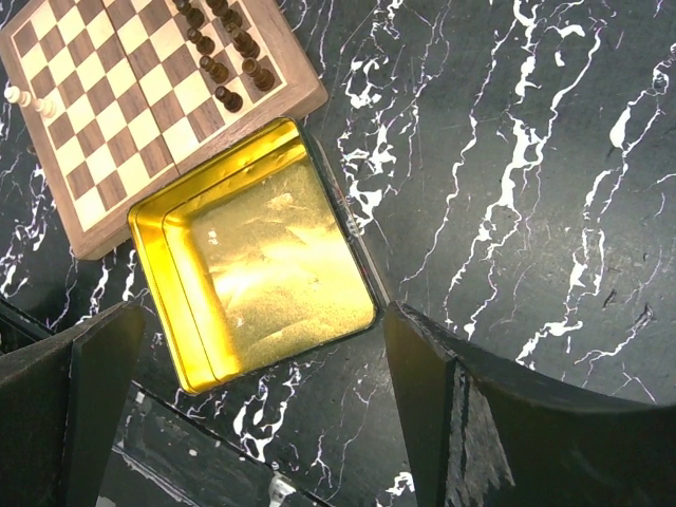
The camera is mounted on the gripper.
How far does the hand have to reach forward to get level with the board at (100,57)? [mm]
Around 360 mm.

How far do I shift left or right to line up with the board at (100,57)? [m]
Left 0.168 m.

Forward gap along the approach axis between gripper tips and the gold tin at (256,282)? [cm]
Around 15.9 cm.

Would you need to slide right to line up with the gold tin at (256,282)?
No.

